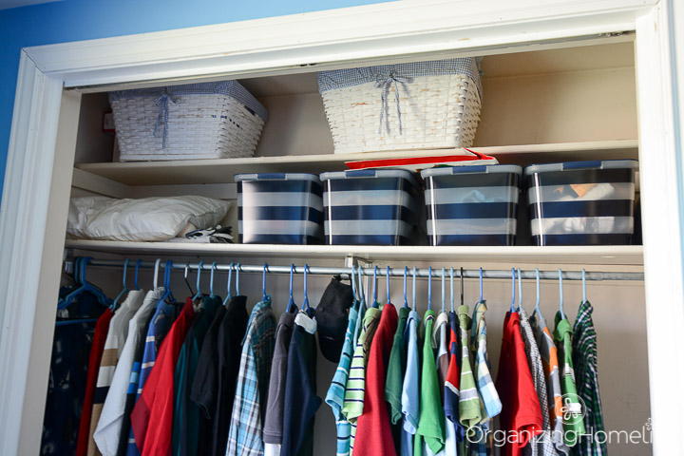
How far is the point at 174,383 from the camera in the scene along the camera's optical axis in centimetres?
155

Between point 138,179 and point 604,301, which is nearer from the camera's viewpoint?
point 604,301

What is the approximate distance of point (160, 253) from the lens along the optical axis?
2.09m

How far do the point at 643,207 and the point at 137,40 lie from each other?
49.4 inches

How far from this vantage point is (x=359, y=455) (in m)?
1.31

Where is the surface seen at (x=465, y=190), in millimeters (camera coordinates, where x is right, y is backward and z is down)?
(363, -1473, -111)

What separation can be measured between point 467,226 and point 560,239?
0.26m

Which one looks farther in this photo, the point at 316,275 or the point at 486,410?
the point at 316,275

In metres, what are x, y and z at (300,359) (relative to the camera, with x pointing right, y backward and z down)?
(-0.12, -1.45, 0.38)

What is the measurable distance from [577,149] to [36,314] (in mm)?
1585

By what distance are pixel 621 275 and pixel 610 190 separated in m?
0.28

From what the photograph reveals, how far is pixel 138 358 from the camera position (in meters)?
1.63

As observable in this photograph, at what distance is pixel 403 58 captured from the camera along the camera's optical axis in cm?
119

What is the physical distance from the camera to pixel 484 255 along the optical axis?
1429 millimetres

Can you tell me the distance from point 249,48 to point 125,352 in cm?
102

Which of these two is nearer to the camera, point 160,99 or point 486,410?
point 486,410

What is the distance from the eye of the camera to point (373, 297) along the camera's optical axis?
1729 millimetres

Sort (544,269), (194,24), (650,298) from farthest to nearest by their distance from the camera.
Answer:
1. (544,269)
2. (194,24)
3. (650,298)

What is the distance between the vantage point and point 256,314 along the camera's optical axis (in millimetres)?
1610

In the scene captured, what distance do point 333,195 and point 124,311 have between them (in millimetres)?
824

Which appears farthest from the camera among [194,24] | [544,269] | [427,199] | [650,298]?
[544,269]

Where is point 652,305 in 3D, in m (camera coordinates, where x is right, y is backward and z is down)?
(0.60, -0.97, 0.15)

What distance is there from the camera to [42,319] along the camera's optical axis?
136 cm
